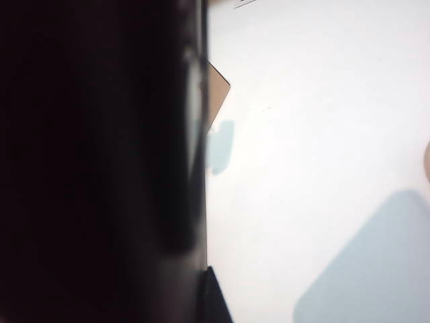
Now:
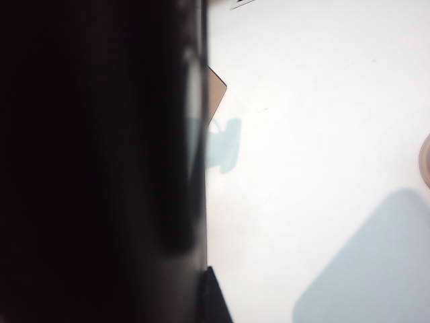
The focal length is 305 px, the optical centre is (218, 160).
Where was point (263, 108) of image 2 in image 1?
[265, 107]
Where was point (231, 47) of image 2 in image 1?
[234, 46]
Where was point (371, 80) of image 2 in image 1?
[375, 79]
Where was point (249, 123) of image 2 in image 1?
[251, 122]
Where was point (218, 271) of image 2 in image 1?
[218, 271]
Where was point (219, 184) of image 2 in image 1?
[220, 183]
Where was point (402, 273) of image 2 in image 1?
[404, 274]
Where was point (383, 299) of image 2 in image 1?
[386, 300]
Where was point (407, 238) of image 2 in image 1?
[410, 239]
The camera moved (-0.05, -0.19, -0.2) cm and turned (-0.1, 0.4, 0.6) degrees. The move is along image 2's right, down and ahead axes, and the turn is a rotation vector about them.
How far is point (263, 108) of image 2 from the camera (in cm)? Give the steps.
Match in image 1: (265, 107)
Lens distortion: small
With the camera's turn undone = (265, 107) rotated by (0.1, -0.4, -0.6) degrees = (262, 106)
Parallax in y = 106 - 108 = -2 px, too small to triangulate
Estimated depth ~ 39.0 cm
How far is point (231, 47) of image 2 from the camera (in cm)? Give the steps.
Match in image 1: (234, 46)
Lens distortion: small
With the camera's turn undone = (234, 46) rotated by (0.1, -0.4, -0.6) degrees = (231, 45)
Parallax in y = 45 - 47 = -2 px, too small to triangulate
Estimated depth ~ 53.1 cm
